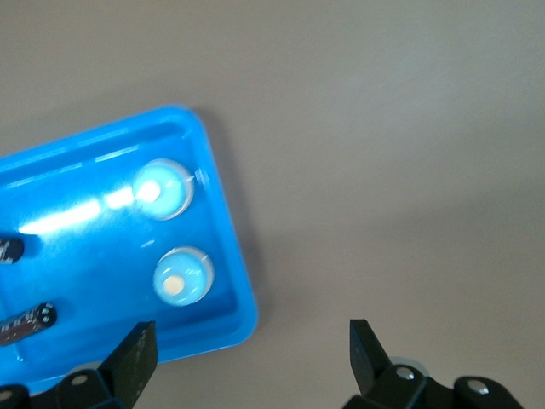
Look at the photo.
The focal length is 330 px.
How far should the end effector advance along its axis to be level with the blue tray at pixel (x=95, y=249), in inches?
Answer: Around 8.6 inches.
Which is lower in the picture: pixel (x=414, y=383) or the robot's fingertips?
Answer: Pixel (x=414, y=383).
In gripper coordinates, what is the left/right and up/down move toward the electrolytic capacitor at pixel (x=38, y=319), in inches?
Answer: 10.0 inches left and 3.6 inches down.
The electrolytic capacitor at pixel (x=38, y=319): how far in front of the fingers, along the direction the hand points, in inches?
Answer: Around 7.8 inches.
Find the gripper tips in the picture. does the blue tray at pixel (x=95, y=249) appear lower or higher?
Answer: Higher.
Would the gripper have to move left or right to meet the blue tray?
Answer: Left.
